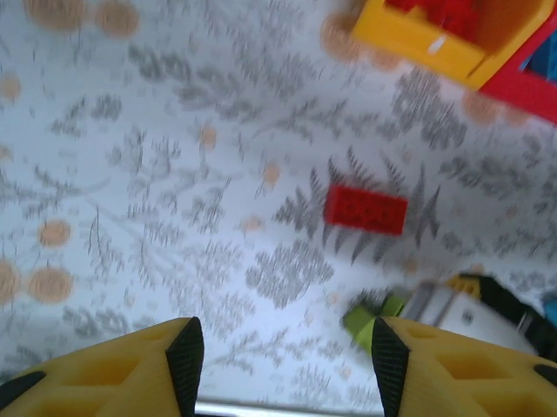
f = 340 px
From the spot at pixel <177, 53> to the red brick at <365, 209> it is 0.191 meters.
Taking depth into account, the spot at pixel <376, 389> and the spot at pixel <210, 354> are 0.159 meters apart.
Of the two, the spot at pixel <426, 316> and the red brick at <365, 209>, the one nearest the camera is the spot at pixel <426, 316>.
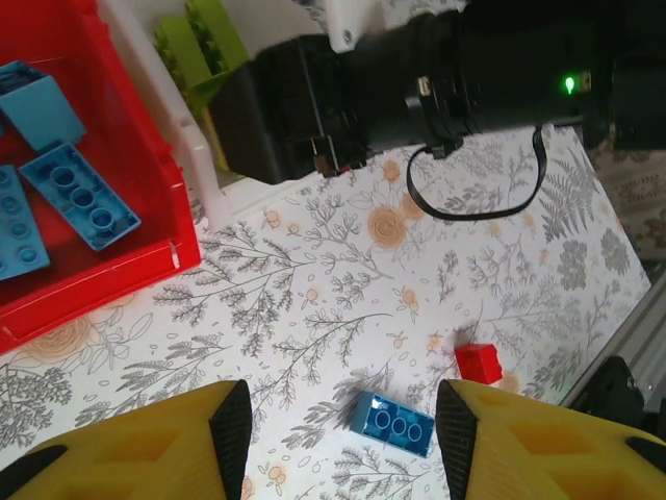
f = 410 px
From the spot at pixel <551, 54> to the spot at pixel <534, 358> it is 0.357 meters.
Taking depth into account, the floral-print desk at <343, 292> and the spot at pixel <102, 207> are 0.185 meters apart.
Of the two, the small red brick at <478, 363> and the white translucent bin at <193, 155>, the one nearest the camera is the white translucent bin.
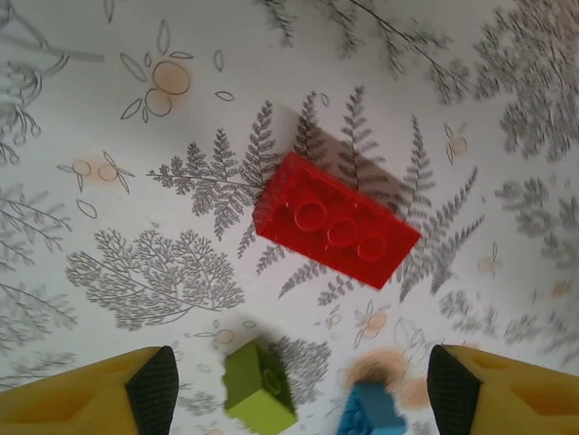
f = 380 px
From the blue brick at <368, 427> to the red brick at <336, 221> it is 0.130 meters.
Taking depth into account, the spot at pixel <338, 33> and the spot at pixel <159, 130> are 0.076 meters apart.
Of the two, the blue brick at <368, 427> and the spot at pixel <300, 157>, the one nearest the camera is the spot at pixel <300, 157>.
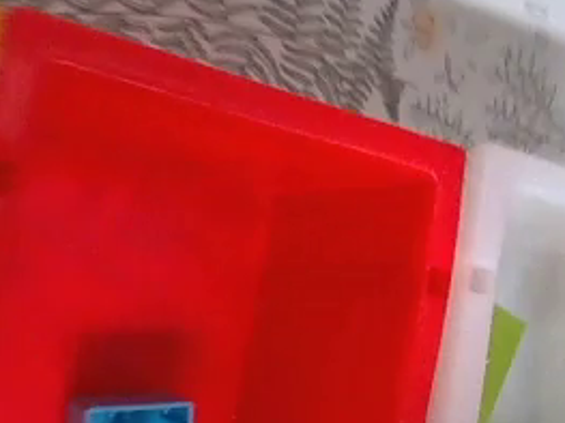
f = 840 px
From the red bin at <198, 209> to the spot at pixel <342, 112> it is 0.075 meters.
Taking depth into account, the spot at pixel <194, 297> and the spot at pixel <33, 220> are 0.057 meters apart.
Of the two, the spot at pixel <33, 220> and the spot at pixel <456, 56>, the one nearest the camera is the spot at pixel <33, 220>.
